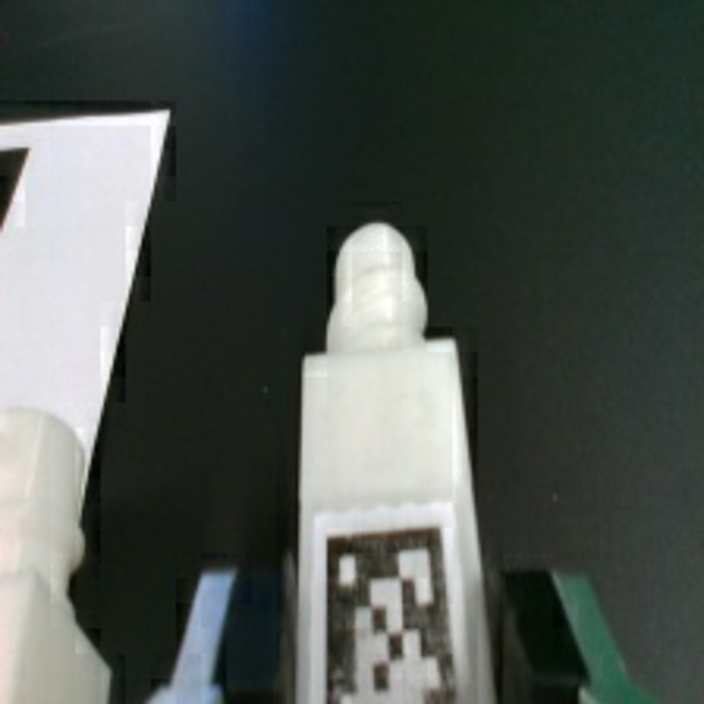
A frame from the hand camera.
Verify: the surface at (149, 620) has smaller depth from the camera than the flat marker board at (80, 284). Yes.
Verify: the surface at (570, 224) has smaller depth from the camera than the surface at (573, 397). No.
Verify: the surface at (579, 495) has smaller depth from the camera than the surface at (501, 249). Yes.
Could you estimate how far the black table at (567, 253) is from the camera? 5.8 inches.
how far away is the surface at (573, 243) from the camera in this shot 5.9 inches.
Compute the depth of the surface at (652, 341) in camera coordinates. 5.3 inches.
